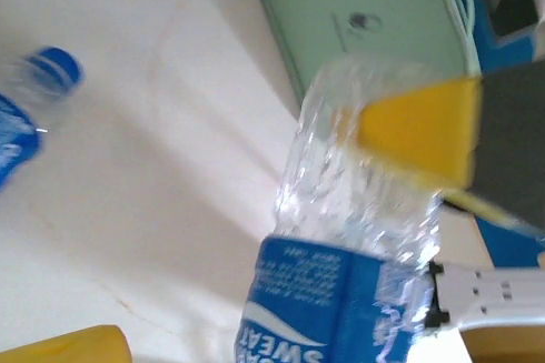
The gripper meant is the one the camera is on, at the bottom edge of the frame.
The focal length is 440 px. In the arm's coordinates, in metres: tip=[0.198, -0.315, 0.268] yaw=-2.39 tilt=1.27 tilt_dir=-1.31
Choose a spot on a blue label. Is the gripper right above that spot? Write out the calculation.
Blue label: pixel (332, 318)
Going straight down, the gripper lands: left of the picture
Gap right in the picture ≈ 0.026 m
Gap up in the picture ≈ 0.015 m
Picture right, in the arm's axes = (cos(yaw), sin(yaw)) = (cos(-2.39), sin(-2.39)) = (-0.731, -0.683)
Picture up, in the arm's axes = (-sin(yaw), cos(yaw)) = (0.683, -0.731)
Move = gap right * picture right + gap up * picture up = 0.026 * (-0.731, -0.683) + 0.015 * (0.683, -0.731) = (-0.009, -0.029) m
Target = tip + move = (0.198, -0.315) + (-0.009, -0.029) = (0.189, -0.344) m
Distance to move = sqrt((-0.009)^2 + (-0.029)^2) = 0.030 m
Lined up (within 0.02 m)? 0.030 >= 0.02, so no
